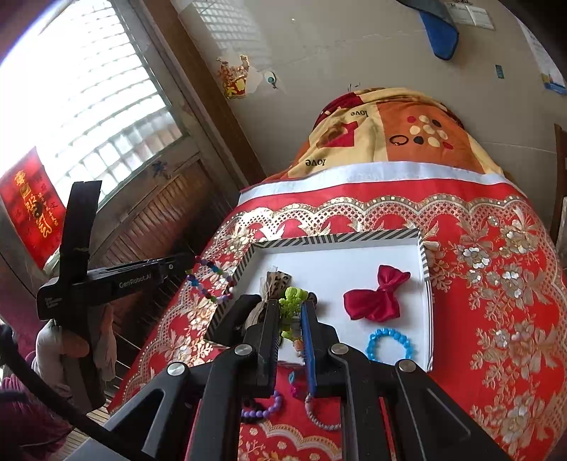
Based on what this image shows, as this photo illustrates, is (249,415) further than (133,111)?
No

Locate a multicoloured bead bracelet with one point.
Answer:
(209, 280)

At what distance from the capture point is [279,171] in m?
0.913

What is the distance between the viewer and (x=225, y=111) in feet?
2.377

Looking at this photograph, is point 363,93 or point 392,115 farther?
point 363,93

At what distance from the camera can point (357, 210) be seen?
0.410 meters

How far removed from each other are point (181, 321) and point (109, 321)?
0.996 ft

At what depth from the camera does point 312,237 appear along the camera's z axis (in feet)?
1.302

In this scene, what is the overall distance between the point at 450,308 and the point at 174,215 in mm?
741

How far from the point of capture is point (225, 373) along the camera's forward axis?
0.060 meters

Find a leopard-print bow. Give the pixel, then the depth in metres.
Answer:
[275,280], 0.367 metres

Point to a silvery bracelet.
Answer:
(319, 415)

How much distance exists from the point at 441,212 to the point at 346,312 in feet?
0.847

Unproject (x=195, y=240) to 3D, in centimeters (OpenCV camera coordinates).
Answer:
(-31.3, -4.0, 71.3)

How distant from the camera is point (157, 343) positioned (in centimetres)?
40.7

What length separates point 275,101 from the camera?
2.184 ft

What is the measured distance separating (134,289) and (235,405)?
137 millimetres

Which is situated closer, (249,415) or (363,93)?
(249,415)

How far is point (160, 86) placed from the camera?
0.504 m

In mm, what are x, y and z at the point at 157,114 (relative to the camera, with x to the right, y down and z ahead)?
(-428, -459, 532)
